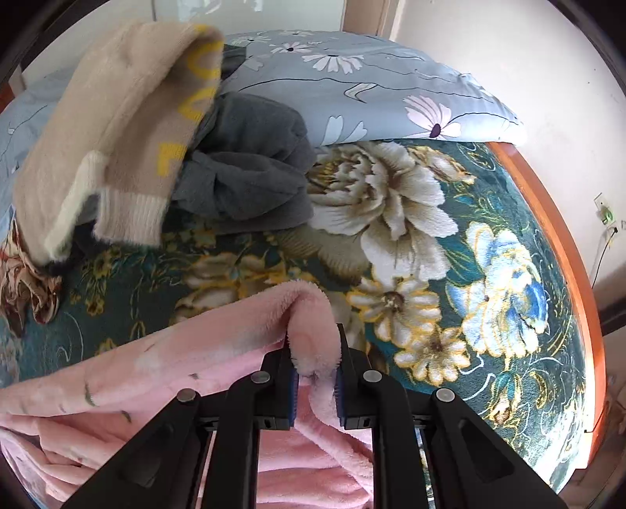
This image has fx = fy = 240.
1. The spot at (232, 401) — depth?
6.2 centimeters
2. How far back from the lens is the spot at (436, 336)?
21.7 centimeters
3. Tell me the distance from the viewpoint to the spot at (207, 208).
19.8 centimeters
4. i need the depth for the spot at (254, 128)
22.9 centimeters
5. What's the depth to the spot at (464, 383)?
19.7 centimeters
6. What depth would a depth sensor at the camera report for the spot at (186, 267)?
23.6 centimeters
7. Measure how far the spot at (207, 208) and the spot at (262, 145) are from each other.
10.0 centimeters
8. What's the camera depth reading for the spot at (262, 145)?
23.8 centimeters
